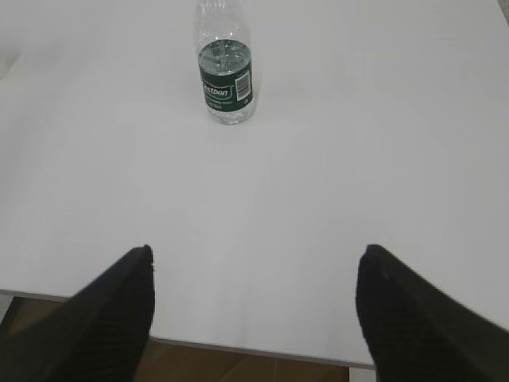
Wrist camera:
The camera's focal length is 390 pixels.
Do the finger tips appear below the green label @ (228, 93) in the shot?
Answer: Yes.
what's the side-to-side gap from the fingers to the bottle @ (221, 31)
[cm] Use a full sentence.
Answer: I need to move sideways to line up with the bottle @ (221, 31), and the move is 2.4 cm left.
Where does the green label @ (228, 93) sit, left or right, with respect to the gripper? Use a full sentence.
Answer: In this image, the green label @ (228, 93) sits on the gripper's left.
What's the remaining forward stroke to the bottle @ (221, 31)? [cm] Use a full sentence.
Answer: In the gripper's forward direction, the gap from the tips to the bottle @ (221, 31) measures 30.8 cm.
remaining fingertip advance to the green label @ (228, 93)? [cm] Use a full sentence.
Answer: Along the tool axis, the green label @ (228, 93) sits beyond the tool tip by 33.0 cm.
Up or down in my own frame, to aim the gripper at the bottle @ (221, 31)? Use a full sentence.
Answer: To aim directly at the bottle @ (221, 31), the end effector must shift, in its own frame, up.
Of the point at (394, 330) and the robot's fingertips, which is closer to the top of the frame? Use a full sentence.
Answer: The robot's fingertips are nearer the top of the frame than the point at (394, 330).
